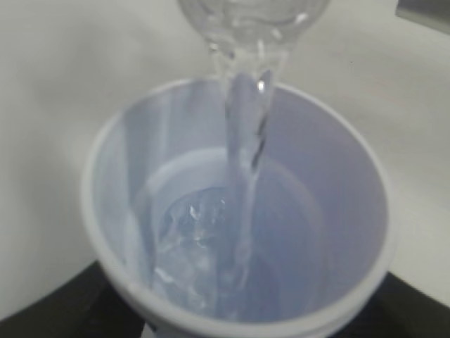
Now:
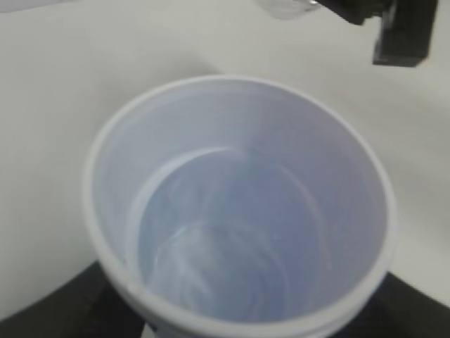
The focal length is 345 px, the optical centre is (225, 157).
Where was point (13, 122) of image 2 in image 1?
out of view
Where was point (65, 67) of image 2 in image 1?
[4, 51]
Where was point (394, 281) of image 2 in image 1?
on the gripper
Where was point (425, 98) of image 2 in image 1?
[384, 46]
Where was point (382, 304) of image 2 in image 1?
on the gripper
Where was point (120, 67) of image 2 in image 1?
[64, 45]
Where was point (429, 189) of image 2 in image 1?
[390, 136]
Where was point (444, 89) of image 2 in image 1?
[403, 34]
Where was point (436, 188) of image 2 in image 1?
[397, 134]
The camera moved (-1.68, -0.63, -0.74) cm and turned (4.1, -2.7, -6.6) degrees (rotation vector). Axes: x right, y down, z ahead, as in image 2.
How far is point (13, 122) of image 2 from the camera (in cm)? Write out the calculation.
In image 1: out of view, so can't triangulate
Depth ≈ 26.3 cm
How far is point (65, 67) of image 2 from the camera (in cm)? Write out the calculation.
In image 1: (4, 51)
Lens distortion: small
Corrected for the turn = (4, 51) rotated by (-4.1, 2.7, 6.6) degrees = (42, 58)
Shift in x = 42 - 65 = -23 px
Pixels from centre = 42 - 225 = -183 px
Depth = (focal length * move right - pixels from centre * move ahead) / shift = (345 * (-1.68) - (-183) * (-0.74)) / (-23) = (-579.6 - 135.42) / (-23) = -715.02 / (-23) = 31.1 cm
